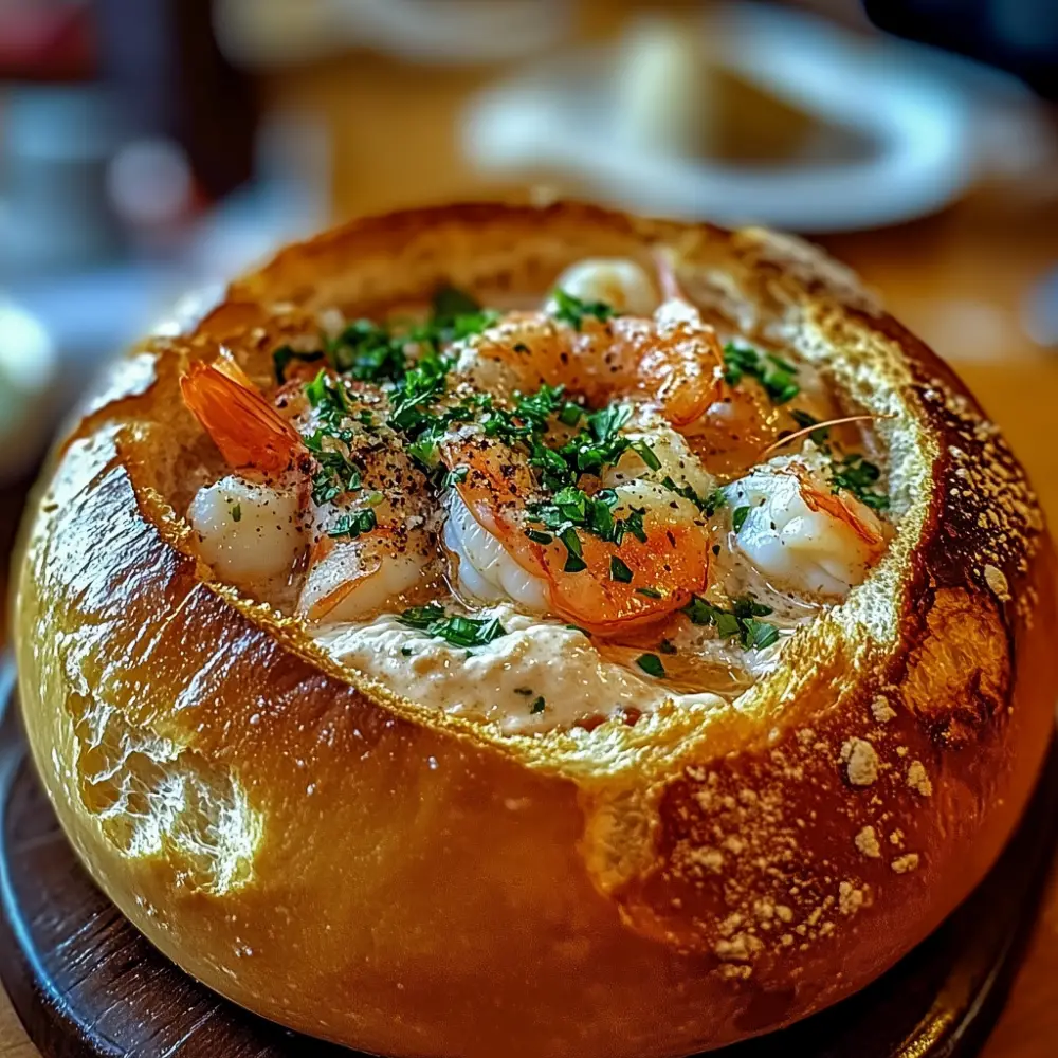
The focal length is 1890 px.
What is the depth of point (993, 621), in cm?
31.1
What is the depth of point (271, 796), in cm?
28.5
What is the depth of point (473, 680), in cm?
29.2
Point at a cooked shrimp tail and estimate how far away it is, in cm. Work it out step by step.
Location: (239, 418)
Opposite edges: (189, 367), (288, 468)
Span in the image = √((288 − 189)² + (468 − 367)²) = 141 px
True span ≈ 2.4 cm
Distance from the camera = focal length × true span ÷ span in the image = 1890 × 2.4 ÷ 141 = 32.2 cm
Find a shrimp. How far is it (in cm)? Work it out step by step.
Location: (546, 558)
Opposite edges: (451, 507), (703, 585)
Span in the image = √((703 − 451)² + (585 − 507)²) = 264 px
True span ≈ 4.3 cm
Distance from the camera = focal length × true span ÷ span in the image = 1890 × 4.3 ÷ 264 = 30.8 cm
